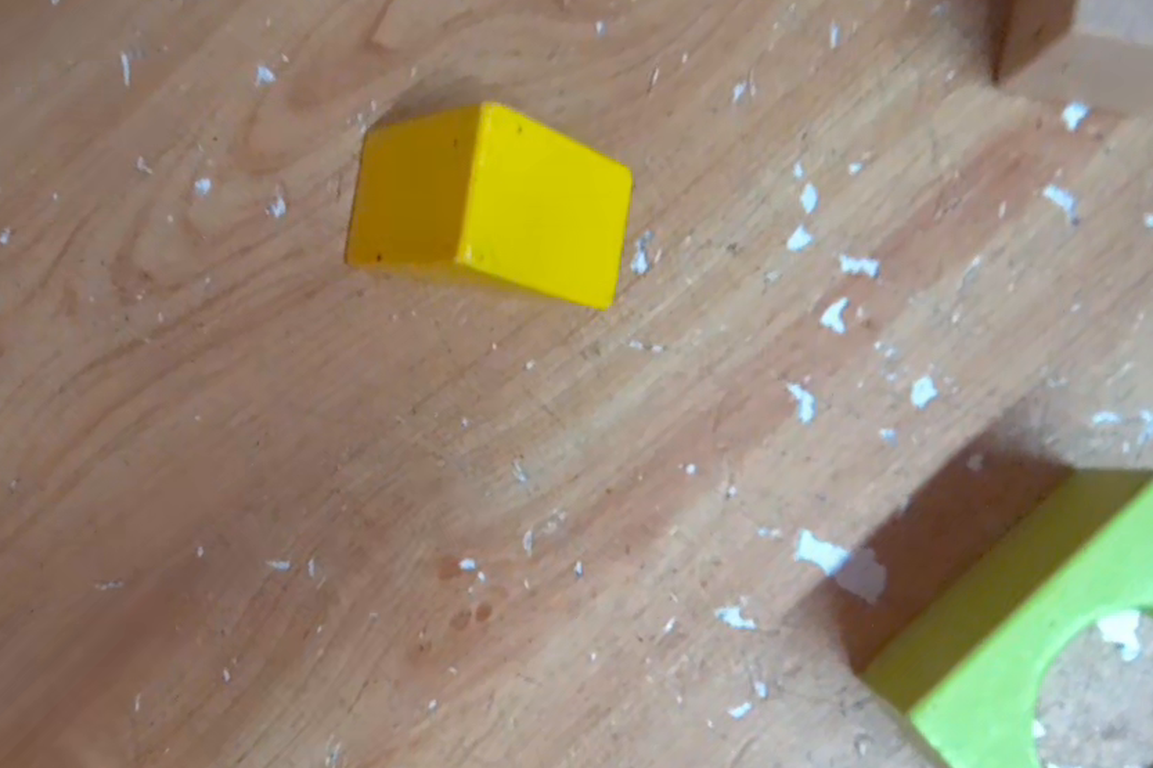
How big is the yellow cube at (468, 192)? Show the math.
Real size ≈ 5.8 cm
Edges: (357, 173), (627, 220)
Size in the image = √((627 - 357)² + (220 - 173)²) = 274 px
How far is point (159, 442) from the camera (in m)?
0.209
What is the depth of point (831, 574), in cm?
19.3
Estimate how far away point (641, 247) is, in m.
0.199
